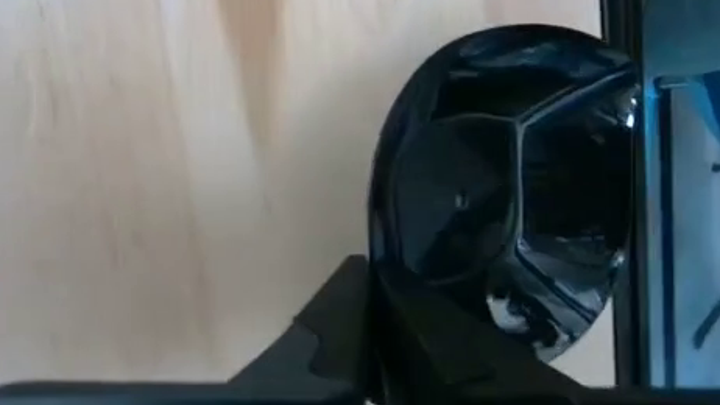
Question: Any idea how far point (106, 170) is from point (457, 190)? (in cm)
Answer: I get 7.3 cm.

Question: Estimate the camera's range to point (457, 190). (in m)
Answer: Depth: 0.107 m.

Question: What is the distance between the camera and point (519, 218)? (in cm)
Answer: Around 10.9 cm.

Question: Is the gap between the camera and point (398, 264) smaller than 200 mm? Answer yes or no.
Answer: yes

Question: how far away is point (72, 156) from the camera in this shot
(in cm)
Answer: It's roughly 9.9 cm from the lens.

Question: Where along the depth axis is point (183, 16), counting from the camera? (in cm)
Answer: 10.8 cm, roughly.

